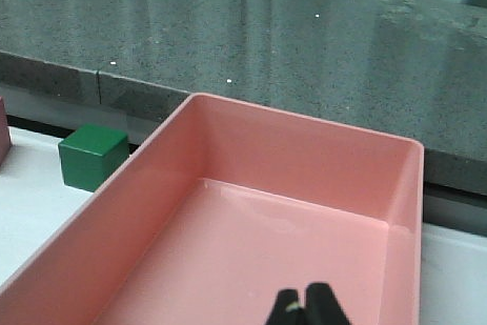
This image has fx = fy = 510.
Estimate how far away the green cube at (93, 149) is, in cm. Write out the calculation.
Actual size: about 7.1 cm
Edges: (64, 179), (114, 129)
Apparent size = sqrt((114 - 64)^2 + (179 - 129)^2) = 71 px
Distance = focal length * actual size / apparent size = 510 * 7.1 / 71 = 51.0 cm
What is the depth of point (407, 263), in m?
0.390
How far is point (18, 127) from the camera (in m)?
0.619
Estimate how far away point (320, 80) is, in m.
0.621
